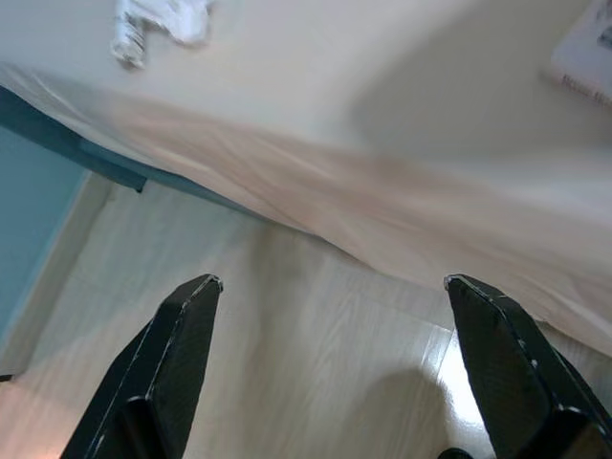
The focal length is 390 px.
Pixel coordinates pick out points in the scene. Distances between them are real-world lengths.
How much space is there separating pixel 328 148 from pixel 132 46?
18.9 centimetres

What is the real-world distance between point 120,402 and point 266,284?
2.024 ft

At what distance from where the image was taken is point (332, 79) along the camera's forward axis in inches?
9.63

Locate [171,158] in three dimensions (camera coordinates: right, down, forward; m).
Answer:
(-0.138, -0.070, 0.386)

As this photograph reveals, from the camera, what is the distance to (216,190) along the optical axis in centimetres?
40.9

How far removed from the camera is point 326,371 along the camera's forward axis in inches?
24.31

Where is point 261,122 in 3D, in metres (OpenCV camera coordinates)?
(-0.033, -0.072, 0.264)

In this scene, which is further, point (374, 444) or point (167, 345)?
point (374, 444)

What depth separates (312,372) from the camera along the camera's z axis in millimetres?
621

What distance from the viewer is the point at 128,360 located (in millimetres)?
72

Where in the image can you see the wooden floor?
(286, 354)

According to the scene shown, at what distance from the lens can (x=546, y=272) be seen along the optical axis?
26.2 centimetres

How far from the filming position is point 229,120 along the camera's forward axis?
278 millimetres

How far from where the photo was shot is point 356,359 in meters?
0.613

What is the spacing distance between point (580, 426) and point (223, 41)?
29.4cm

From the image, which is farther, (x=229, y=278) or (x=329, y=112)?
(x=229, y=278)

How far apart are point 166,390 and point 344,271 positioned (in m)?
0.591

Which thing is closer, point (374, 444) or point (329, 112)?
point (329, 112)
